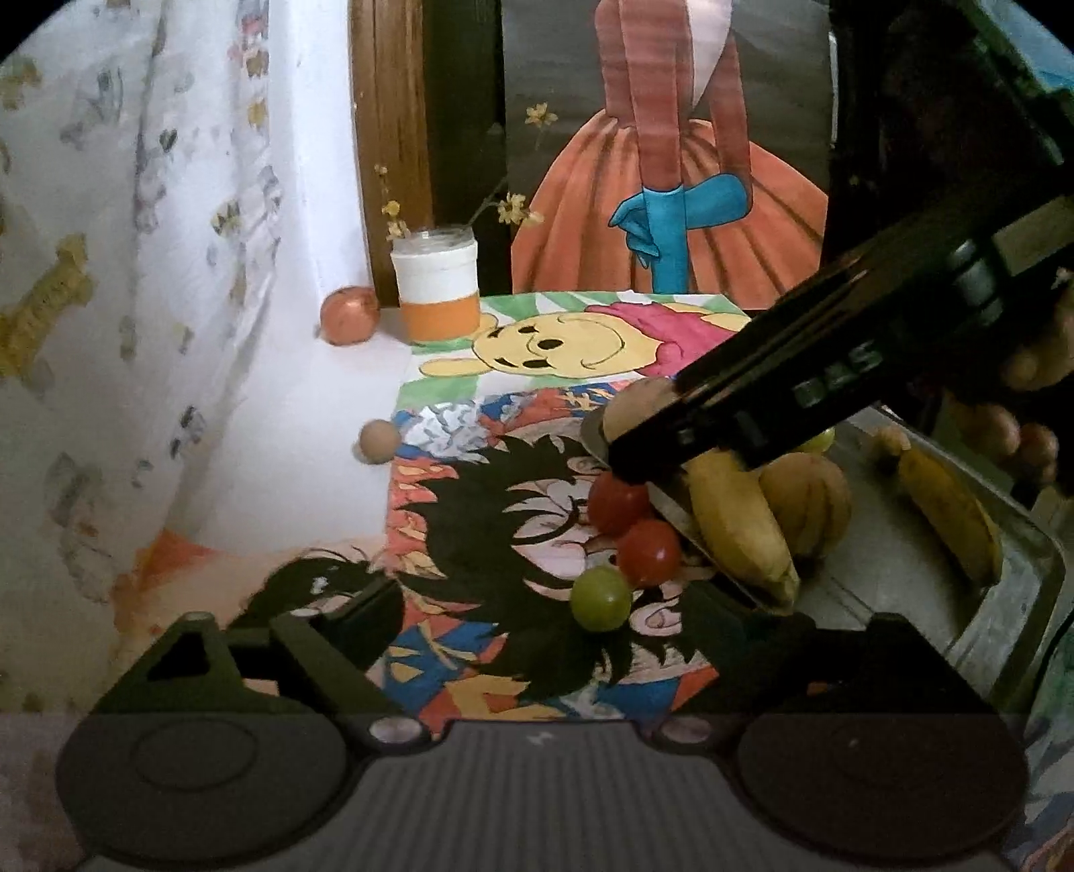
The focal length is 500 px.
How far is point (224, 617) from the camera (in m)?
0.192
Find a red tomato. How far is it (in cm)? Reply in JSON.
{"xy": [650, 552], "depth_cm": 20.4}
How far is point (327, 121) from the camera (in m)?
0.407
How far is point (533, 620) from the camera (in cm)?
20.1
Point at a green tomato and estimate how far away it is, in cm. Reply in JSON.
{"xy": [602, 594], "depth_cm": 18.8}
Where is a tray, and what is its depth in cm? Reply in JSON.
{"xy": [889, 564], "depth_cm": 20.8}
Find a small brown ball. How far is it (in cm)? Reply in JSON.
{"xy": [378, 443], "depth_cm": 29.4}
